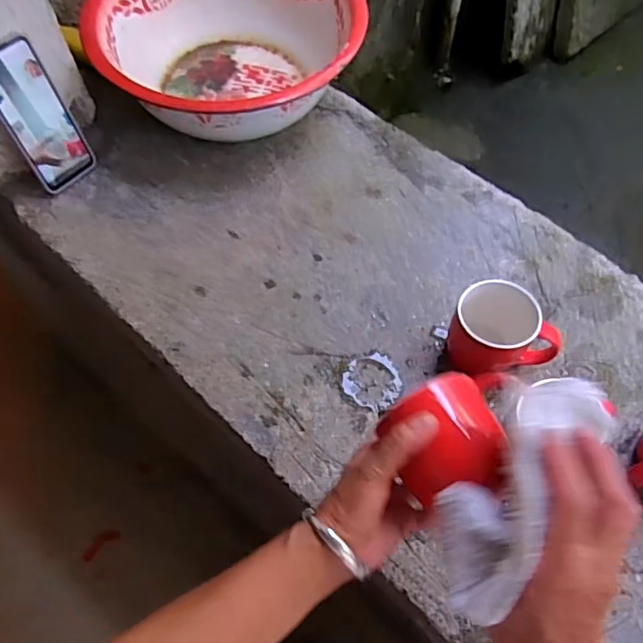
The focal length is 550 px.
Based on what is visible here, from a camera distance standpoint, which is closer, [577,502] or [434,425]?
[577,502]

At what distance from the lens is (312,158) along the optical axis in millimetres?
788

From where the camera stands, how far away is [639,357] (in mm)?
623

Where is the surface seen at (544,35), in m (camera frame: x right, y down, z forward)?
(0.786, -0.998, 2.107)

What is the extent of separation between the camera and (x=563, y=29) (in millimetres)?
2137

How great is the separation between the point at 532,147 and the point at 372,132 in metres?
1.321

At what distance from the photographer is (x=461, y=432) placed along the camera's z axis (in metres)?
0.371

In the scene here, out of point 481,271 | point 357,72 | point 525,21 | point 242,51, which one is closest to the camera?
point 481,271

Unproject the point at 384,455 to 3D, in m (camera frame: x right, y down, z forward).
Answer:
(0.041, 0.089, 0.356)

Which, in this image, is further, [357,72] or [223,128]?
[357,72]

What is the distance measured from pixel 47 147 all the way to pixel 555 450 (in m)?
0.684

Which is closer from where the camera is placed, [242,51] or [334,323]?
[334,323]

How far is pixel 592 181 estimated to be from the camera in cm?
187.5

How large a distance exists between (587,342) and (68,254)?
620 millimetres

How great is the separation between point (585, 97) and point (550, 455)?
227.8 cm

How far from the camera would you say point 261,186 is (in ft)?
2.485

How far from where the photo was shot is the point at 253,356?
61.0 centimetres

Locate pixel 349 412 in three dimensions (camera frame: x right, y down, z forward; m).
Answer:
(0.030, 0.098, 0.582)

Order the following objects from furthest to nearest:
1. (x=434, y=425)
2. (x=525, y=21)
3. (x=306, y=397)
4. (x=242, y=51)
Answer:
(x=525, y=21), (x=242, y=51), (x=306, y=397), (x=434, y=425)

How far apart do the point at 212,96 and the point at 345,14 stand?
213 millimetres

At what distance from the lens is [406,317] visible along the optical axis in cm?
64.6

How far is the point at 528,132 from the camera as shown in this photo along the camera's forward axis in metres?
1.964

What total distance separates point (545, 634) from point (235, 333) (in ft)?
1.416
